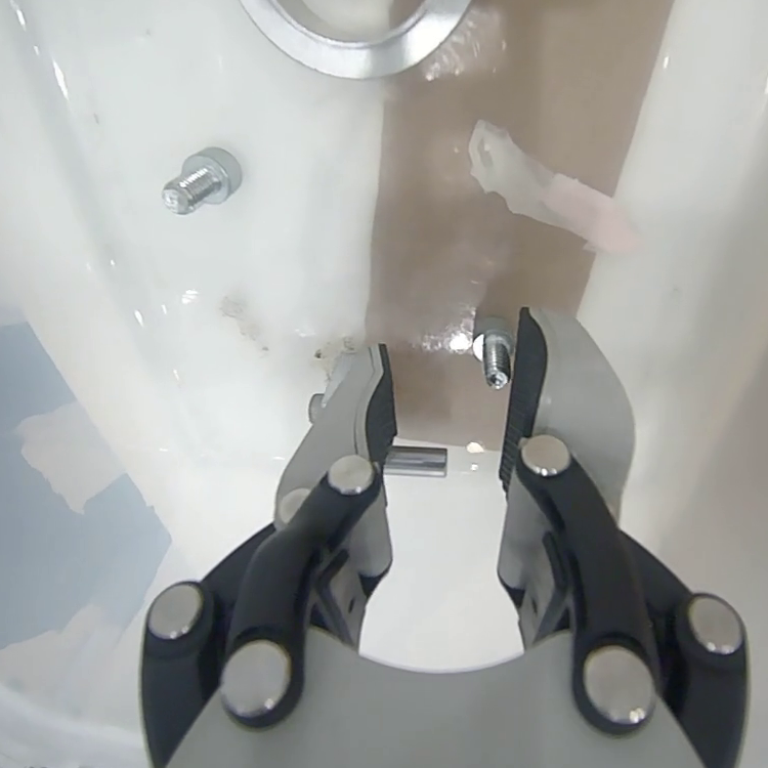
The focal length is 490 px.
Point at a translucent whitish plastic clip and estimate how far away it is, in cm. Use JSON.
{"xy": [546, 190], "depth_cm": 12.3}
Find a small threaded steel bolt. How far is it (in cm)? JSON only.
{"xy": [493, 355], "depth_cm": 14.0}
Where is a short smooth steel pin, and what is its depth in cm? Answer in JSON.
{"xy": [418, 459], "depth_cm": 16.5}
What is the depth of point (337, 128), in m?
0.12
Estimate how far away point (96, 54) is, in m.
0.11
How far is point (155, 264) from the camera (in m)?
0.14
